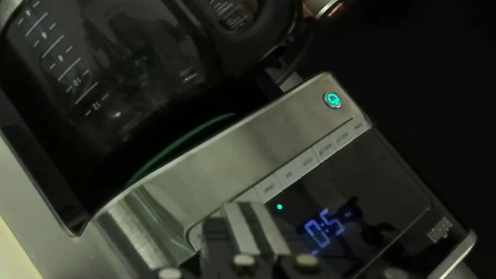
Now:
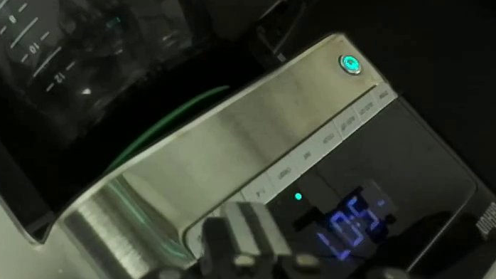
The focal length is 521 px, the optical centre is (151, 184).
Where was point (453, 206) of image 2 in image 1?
[409, 218]
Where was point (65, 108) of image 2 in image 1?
[99, 129]
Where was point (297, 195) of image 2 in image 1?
[278, 206]
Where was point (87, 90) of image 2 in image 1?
[117, 113]
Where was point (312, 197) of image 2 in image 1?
[290, 208]
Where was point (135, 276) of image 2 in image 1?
[149, 265]
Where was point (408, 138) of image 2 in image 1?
[377, 162]
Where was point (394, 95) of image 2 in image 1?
[367, 126]
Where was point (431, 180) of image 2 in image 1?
[393, 197]
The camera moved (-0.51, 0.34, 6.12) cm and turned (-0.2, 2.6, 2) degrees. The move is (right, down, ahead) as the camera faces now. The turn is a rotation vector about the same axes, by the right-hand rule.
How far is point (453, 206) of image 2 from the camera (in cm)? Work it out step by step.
Match in image 1: (409, 218)
Lens distortion: small
Corrected for the turn = (409, 218) rotated by (0.2, -2.6, -2) degrees = (381, 207)
Parallax in x = 381 − 453 = -72 px
Pixels from centre = 381 − 151 = 230 px
Depth = (focal length × move right − pixels from centre × move ahead) / parallax = (521 × (-0.51) − 230 × 6.12) / (-72) = (-265.71 − 1407.6) / (-72) = -1673.31 / (-72) = 23.2 cm
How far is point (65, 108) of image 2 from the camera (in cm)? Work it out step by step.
Match in image 1: (99, 129)
Lens distortion: small
Corrected for the turn = (99, 129) rotated by (0.2, -2.6, -2) degrees = (73, 129)
Parallax in y = 129 − 108 = 21 px
Pixels from centre = 129 − 184 = -55 px
Depth = (focal length × move down − pixels from centre × move ahead) / parallax = (521 × 0.34 − (-55) × 6.12) / 21 = (177.14 − (-336.6)) / 21 = 513.74 / 21 = 24.5 cm
